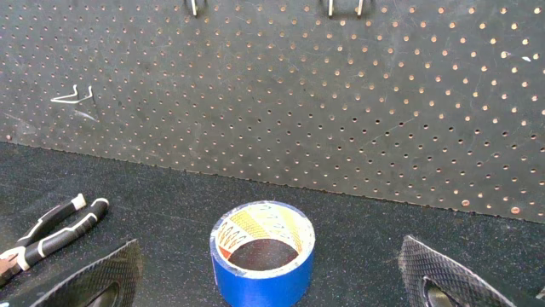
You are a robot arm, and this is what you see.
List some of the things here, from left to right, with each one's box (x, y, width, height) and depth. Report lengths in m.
- black handled pliers: [0, 194, 109, 93], 0.284 m
- blue tape roll: [210, 201, 105, 106], 0.222 m

